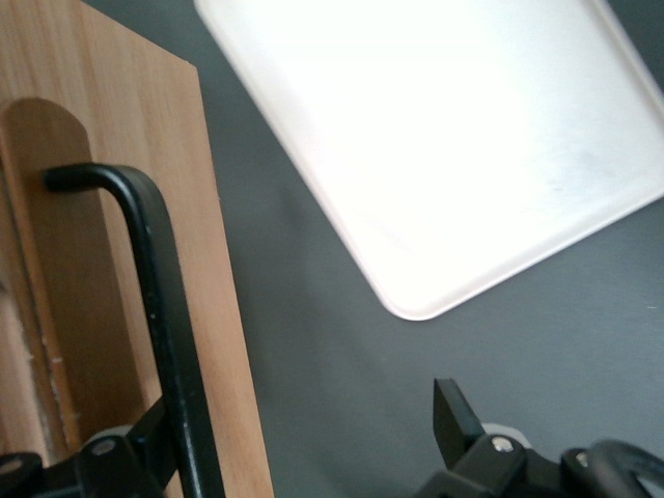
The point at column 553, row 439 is 0.00m above the tabletop.
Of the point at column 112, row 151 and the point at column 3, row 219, the point at column 3, row 219 is higher.
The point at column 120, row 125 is 0.24m above the tabletop.
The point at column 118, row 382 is 0.27m above the tabletop.
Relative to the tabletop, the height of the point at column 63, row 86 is 0.26m.
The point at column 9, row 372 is 0.30m above the tabletop.
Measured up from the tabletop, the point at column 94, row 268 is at 0.27m.
